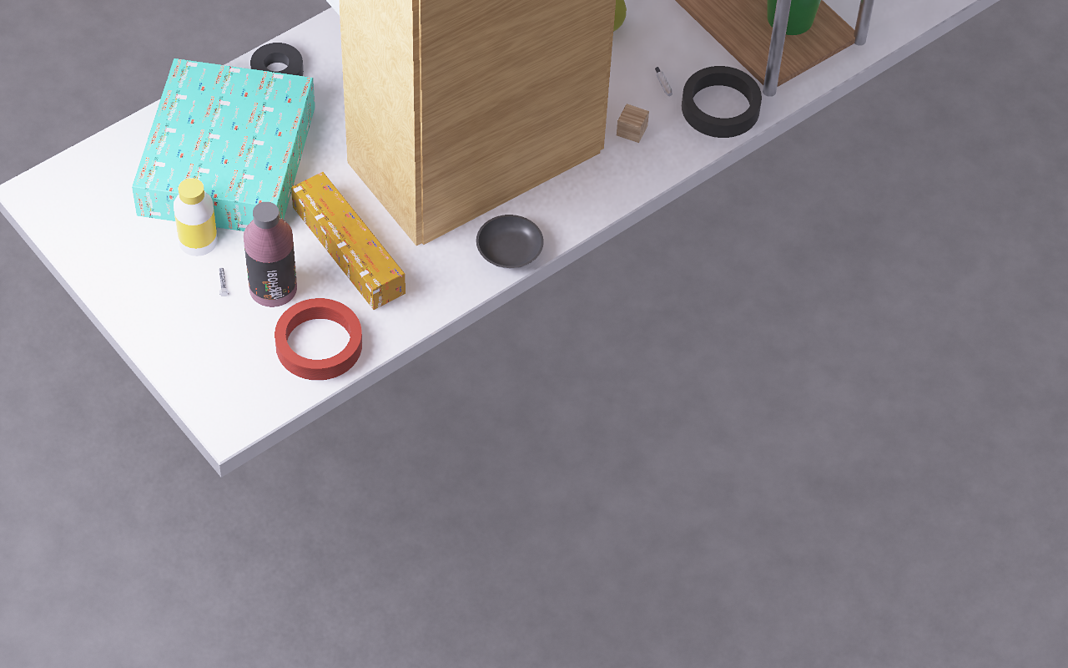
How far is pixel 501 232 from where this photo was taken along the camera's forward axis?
2.973m

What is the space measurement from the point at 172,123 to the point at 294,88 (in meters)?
0.157

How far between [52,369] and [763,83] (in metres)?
1.305

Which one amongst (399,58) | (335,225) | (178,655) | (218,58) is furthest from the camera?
(218,58)

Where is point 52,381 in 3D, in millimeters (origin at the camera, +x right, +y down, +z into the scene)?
(-750, 73, 3800)

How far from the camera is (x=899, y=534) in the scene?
3681 millimetres

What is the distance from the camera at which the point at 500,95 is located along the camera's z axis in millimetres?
2834

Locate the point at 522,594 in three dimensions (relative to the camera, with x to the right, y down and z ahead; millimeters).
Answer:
(-17, 384, 3603)

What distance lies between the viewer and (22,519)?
3652mm

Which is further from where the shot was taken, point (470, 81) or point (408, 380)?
point (408, 380)

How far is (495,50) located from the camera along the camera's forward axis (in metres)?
2.764

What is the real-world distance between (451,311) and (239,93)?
1.302 feet

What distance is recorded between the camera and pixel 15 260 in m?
3.935

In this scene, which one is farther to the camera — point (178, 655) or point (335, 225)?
point (178, 655)

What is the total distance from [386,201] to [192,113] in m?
0.264

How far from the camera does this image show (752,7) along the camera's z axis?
10.486 feet

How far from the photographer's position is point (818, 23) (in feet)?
10.440
